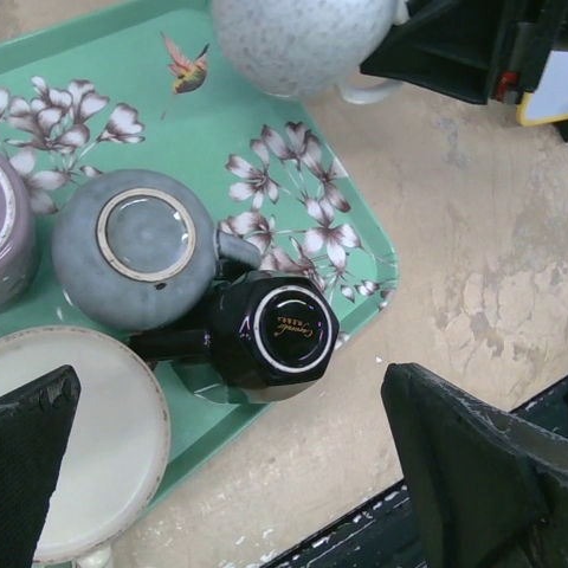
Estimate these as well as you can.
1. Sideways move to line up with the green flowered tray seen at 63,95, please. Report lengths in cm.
14 cm left
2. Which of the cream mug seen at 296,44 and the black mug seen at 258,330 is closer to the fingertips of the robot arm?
the black mug
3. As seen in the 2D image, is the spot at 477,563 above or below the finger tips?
below
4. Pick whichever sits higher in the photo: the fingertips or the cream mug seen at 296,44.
the cream mug seen at 296,44
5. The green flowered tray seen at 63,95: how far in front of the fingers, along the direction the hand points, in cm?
26 cm
